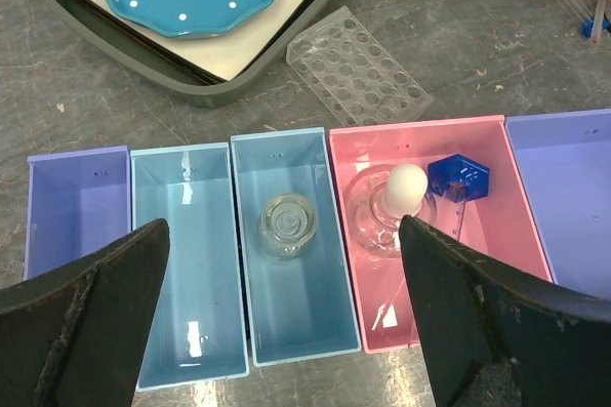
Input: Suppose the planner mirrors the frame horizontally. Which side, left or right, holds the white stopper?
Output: Left.
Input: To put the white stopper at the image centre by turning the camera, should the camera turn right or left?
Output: Right.
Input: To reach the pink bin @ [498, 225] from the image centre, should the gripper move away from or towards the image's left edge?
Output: Away from.
